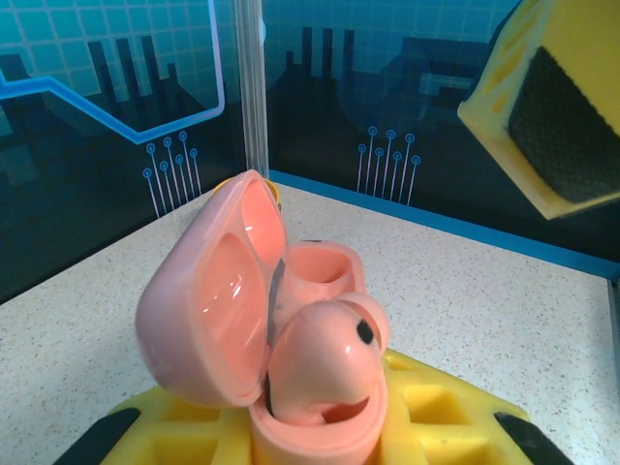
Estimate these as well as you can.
the spot at (17, 411) camera depth = 37.7 cm
depth reading for the salmon-pink earbud at (329, 360) = 4.6 cm
3D dist the spot at (17, 411) to the glossy salmon-pink plastic charging case at (218, 310) = 45.9 cm
the spot at (371, 166) observed depth = 75.8 cm
further back: the spot at (292, 133) or the glossy salmon-pink plastic charging case at (218, 310) = The spot at (292, 133)
Euclidean distance the spot at (327, 269) to the salmon-pink earbud at (329, 360) = 5.2 cm
